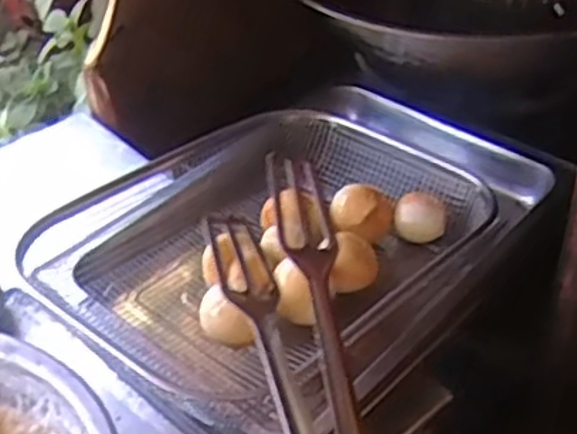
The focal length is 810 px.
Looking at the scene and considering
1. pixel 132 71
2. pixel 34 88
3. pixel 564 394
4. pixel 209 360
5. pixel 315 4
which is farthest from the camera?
pixel 34 88

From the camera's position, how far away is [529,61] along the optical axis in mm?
730

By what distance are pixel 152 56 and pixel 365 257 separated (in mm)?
469

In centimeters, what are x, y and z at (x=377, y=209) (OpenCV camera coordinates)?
(7.8, -0.7, 71.4)

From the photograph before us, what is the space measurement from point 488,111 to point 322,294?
587 millimetres

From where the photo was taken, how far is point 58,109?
1479 millimetres

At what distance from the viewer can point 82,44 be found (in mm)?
1363

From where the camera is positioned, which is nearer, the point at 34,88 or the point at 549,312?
the point at 549,312

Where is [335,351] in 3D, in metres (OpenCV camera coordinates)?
(0.021, 0.062, 0.372)

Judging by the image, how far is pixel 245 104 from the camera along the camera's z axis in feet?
3.513

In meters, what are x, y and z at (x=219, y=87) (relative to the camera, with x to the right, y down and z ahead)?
(-0.088, -0.165, 1.048)

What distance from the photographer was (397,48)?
761mm

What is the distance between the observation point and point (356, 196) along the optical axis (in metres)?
0.704

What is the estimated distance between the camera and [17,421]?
0.579m

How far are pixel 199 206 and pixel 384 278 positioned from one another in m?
0.187

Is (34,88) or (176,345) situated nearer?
(176,345)

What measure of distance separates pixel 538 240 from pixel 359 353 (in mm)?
198

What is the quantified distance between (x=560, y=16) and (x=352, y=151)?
23.6 cm

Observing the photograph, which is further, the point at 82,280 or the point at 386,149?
the point at 386,149

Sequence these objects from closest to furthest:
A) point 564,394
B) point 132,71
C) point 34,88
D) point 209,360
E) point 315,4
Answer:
point 209,360
point 315,4
point 132,71
point 564,394
point 34,88

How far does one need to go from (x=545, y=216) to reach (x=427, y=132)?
178mm

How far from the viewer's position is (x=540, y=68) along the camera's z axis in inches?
29.29

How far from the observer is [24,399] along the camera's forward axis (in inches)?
22.62
